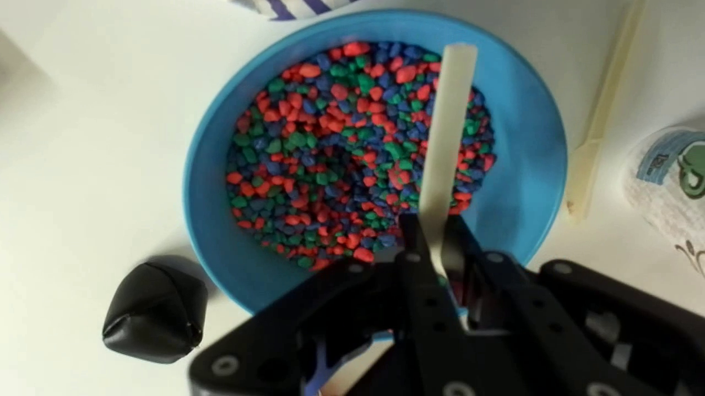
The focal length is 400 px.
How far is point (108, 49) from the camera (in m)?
0.20
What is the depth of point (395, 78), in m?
0.18
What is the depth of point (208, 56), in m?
0.20
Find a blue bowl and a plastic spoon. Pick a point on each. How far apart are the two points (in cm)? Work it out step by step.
Blue bowl: pixel (522, 143), depth ≈ 19.8 cm
Plastic spoon: pixel (445, 143), depth ≈ 14.7 cm
Offset across the image ≈ 5.0 cm
Depth offset = 19.8 - 14.7 = 5.1 cm
Straight-line distance = √(offset across the image² + depth offset²) = √(5.0² + 5.1²) = 7.1 cm
